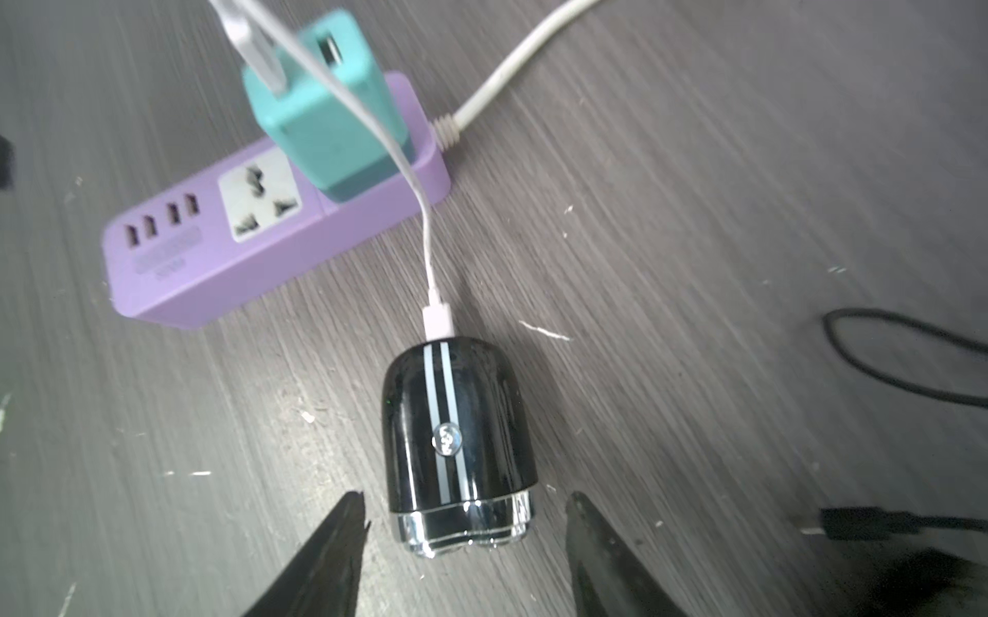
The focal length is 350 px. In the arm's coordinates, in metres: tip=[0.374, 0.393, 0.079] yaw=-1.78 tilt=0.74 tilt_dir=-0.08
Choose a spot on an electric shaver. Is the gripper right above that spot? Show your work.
Electric shaver: at (459, 433)
Spot straight below the gripper: (487, 491)
Offset right in the picture ~ -0.010 m
Offset up in the picture ~ 0.017 m
Picture right, in the arm's axes = (cos(yaw), sin(yaw)) = (cos(-1.78), sin(-1.78)) = (-0.208, -0.978)
Picture up, in the arm's axes = (-sin(yaw), cos(yaw)) = (0.978, -0.208)
Move = offset right * picture right + offset up * picture up = -0.010 * (-0.208, -0.978) + 0.017 * (0.978, -0.208) = (0.019, 0.006) m
New position = tip + move = (0.374, 0.393) + (0.019, 0.006) = (0.393, 0.399) m
Distance to move = sqrt(0.019**2 + 0.006**2) = 0.01992 m
Lined up (within 0.02 m)? 0.01992 < 0.02, so yes
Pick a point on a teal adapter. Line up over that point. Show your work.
Teal adapter: at (326, 118)
Spot straight below the gripper: (487, 491)
Offset right in the picture ~ -0.047 m
Offset up in the picture ~ 0.108 m
Picture right, in the arm's axes = (cos(yaw), sin(yaw)) = (cos(-1.78), sin(-1.78)) = (-0.208, -0.978)
Picture up, in the arm's axes = (-sin(yaw), cos(yaw)) = (0.978, -0.208)
Move = offset right * picture right + offset up * picture up = -0.047 * (-0.208, -0.978) + 0.108 * (0.978, -0.208) = (0.115, 0.024) m
New position = tip + move = (0.374, 0.393) + (0.115, 0.024) = (0.489, 0.417) m
Distance to move = sqrt(0.115**2 + 0.024**2) = 0.117 m
Lined up before the move (within 0.02 m)? 0.117 >= 0.02, so no
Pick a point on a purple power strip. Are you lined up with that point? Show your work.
Purple power strip: at (256, 251)
Spot straight below the gripper: (487, 491)
Offset right in the picture ~ -0.099 m
Offset up in the picture ~ 0.086 m
Picture right, in the arm's axes = (cos(yaw), sin(yaw)) = (cos(-1.78), sin(-1.78)) = (-0.208, -0.978)
Picture up, in the arm's axes = (-sin(yaw), cos(yaw)) = (0.978, -0.208)
Move = offset right * picture right + offset up * picture up = -0.099 * (-0.208, -0.978) + 0.086 * (0.978, -0.208) = (0.105, 0.079) m
New position = tip + move = (0.374, 0.393) + (0.105, 0.079) = (0.479, 0.472) m
Distance to move = sqrt(0.105**2 + 0.079**2) = 0.131 m
Lined up (within 0.02 m)? 0.131 >= 0.02, so no
